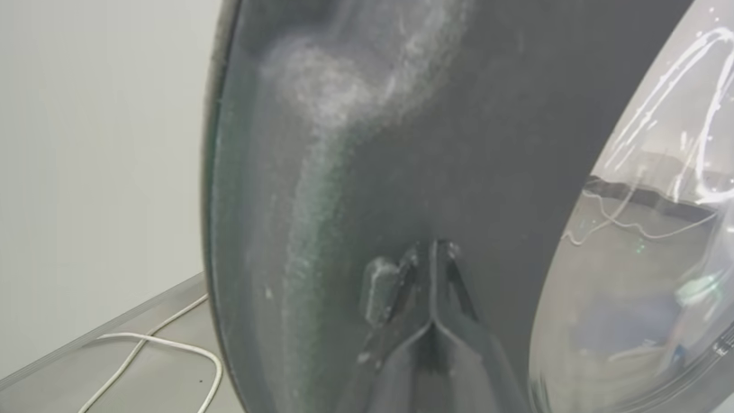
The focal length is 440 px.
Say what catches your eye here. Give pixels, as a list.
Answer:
- small latch (380, 286)
- white cable (135, 403)

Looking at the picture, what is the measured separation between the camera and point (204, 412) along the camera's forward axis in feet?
2.29

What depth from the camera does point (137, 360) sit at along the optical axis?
0.81 metres

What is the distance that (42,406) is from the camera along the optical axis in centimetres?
75.2

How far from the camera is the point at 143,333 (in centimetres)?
81.2

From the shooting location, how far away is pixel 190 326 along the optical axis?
81.0 cm

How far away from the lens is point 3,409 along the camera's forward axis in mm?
757
